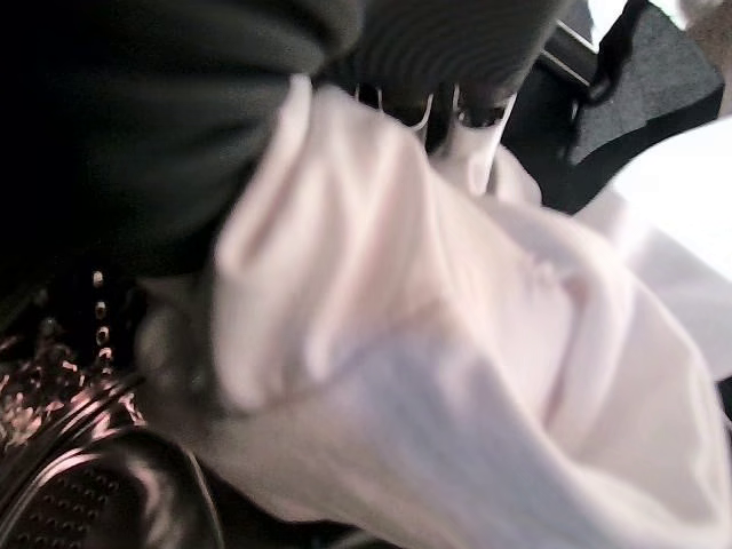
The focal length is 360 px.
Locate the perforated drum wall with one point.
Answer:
(69, 503)

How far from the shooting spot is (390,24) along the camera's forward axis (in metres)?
0.063

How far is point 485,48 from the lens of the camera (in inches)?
2.65

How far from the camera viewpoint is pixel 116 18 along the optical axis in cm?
4.1

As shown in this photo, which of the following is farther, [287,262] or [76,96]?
[287,262]

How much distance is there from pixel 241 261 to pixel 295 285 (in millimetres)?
11

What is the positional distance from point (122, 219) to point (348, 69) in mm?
51

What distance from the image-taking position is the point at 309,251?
2.83 inches

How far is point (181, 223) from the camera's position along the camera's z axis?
0.069 m

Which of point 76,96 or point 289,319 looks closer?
point 76,96

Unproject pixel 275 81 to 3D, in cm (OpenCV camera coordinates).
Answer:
(-1.2, -3.3, 5.7)

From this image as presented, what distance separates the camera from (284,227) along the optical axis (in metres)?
0.071

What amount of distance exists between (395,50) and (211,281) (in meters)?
0.056

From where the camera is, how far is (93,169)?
5.7cm

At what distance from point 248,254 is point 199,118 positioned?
0.024 m

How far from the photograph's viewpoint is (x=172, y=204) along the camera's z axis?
0.066m

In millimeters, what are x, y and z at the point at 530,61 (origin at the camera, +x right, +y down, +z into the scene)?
(37, -47, 74)
